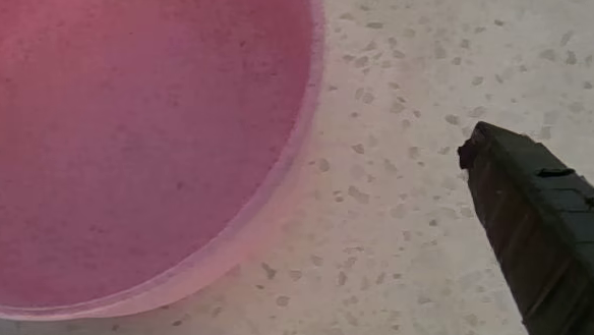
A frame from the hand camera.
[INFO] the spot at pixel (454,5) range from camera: 20 cm
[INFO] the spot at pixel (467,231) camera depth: 18 cm
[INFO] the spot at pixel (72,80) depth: 19 cm
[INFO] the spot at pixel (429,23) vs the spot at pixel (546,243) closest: the spot at pixel (546,243)
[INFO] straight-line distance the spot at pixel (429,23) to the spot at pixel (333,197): 6 cm
